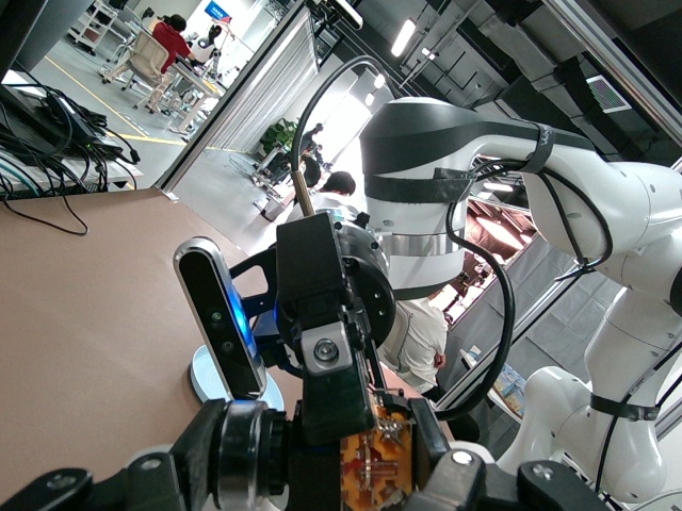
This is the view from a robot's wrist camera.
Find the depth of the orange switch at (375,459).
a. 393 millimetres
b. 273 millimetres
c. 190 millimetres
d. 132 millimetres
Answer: d. 132 millimetres
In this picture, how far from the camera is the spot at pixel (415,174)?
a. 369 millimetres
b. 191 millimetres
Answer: a. 369 millimetres
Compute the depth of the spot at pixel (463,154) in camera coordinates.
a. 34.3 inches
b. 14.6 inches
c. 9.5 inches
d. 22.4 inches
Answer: b. 14.6 inches
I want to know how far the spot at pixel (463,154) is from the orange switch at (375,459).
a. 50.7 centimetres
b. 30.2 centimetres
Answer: b. 30.2 centimetres
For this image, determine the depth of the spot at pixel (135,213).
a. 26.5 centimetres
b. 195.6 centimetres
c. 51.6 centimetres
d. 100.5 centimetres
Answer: d. 100.5 centimetres
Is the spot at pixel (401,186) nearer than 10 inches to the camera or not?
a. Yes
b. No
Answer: b. No
